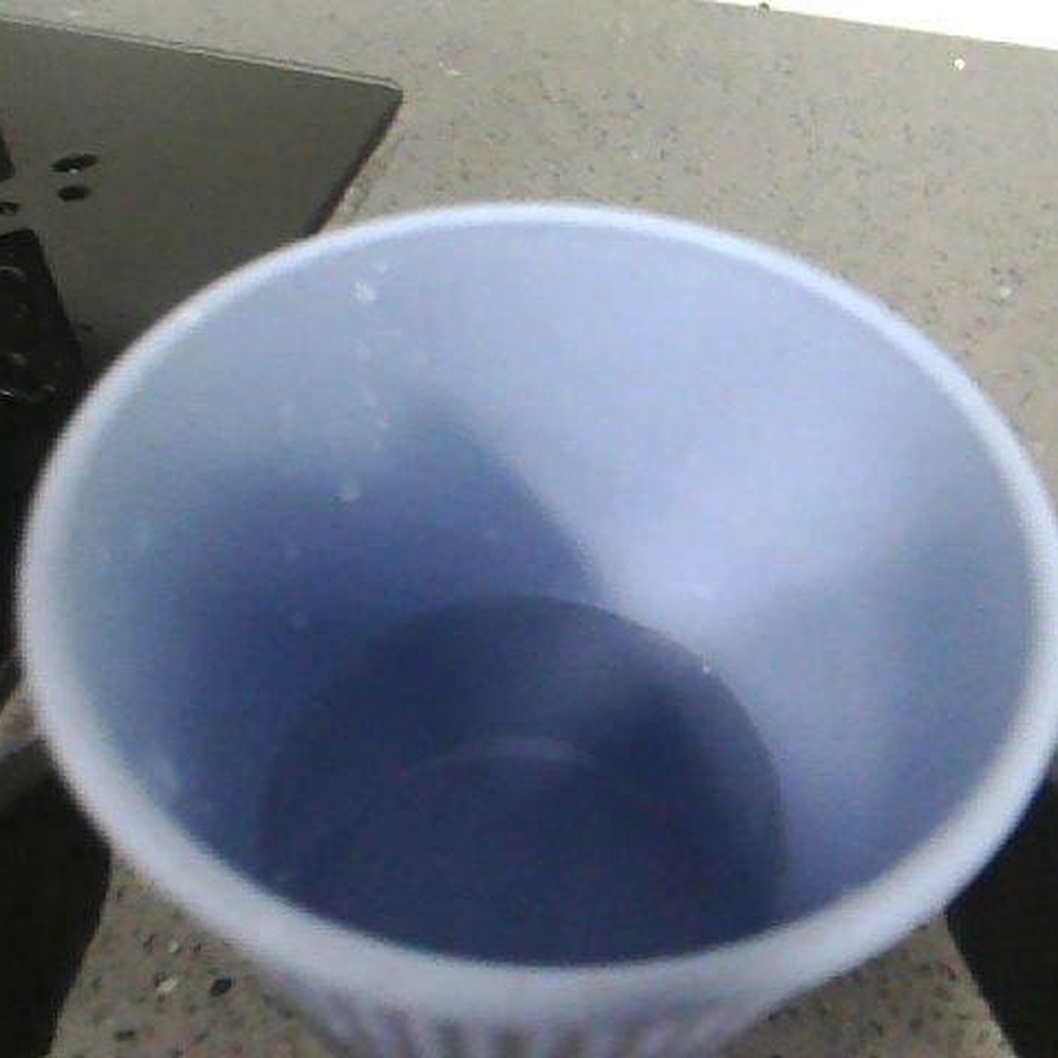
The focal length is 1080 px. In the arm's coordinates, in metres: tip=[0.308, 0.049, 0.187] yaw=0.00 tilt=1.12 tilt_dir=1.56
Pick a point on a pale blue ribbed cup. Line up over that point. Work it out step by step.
Pale blue ribbed cup: pixel (693, 497)
Spot straight below the gripper: (535, 960)
Error right in the image ≈ 0.020 m
Error up in the image ≈ 0.035 m
Image right, in the arm's axes = (cos(yaw), sin(yaw)) = (cos(0.00), sin(0.00)) = (1.000, 0.000)
Image up, in the arm's axes = (-sin(yaw), cos(yaw)) = (0.000, 1.000)
Move = error right × image right + error up × image up = 0.020 × (1.000, 0.000) + 0.035 × (0.000, 1.000) = (0.020, 0.035) m
New position = tip + move = (0.308, 0.049) + (0.020, 0.035) = (0.328, 0.084) m
Distance to move = √(0.020² + 0.035²) = 0.040 m
Lined up before the move (within 0.02 m)? 0.040 ≥ 0.02, so no
